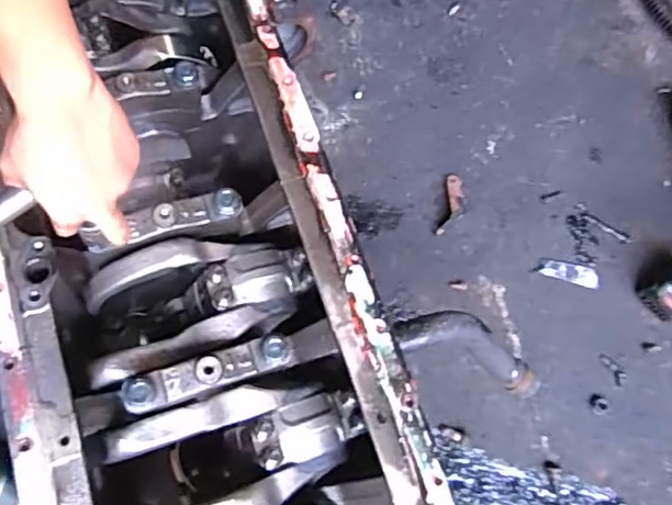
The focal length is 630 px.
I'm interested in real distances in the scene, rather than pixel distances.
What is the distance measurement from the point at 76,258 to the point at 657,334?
1.077 metres

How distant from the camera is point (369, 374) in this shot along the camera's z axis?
62.2 centimetres

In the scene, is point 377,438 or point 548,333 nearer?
point 377,438

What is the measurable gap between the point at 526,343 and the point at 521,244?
0.187m

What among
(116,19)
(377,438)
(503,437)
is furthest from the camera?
(503,437)

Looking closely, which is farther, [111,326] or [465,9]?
[465,9]

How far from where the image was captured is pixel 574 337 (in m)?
1.223

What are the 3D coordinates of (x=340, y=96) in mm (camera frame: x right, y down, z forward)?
(9, -328, 1287)

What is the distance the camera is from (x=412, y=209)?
123.9cm

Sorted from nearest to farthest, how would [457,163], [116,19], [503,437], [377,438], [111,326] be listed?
[377,438]
[116,19]
[111,326]
[503,437]
[457,163]

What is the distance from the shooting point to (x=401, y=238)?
1216 mm

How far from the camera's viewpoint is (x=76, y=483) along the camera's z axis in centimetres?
54.1

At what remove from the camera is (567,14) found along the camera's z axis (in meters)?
1.417

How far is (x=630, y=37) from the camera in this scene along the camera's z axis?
141.5 cm

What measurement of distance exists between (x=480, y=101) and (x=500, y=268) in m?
0.356

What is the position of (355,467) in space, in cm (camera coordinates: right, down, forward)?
(1.7, 21.9, 67.7)

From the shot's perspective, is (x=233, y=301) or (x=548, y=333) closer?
(x=233, y=301)

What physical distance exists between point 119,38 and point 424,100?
740 mm

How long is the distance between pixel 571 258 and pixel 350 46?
24.30 inches

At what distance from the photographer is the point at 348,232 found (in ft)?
2.151

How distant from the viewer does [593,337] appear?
4.024 ft

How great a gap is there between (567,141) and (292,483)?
3.239ft

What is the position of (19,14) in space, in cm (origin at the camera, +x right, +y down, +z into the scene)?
(-18.6, -14.0, 34.0)
